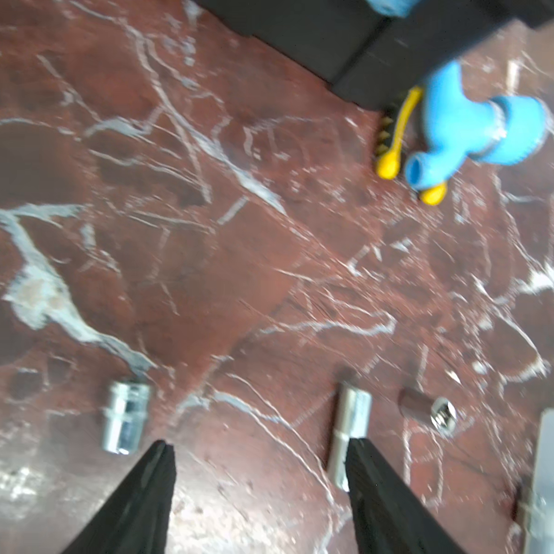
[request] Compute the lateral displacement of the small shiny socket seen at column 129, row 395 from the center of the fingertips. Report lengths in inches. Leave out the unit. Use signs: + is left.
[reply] 2.1
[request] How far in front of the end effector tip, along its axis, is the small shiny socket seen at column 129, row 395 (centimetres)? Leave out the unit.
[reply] 3.1
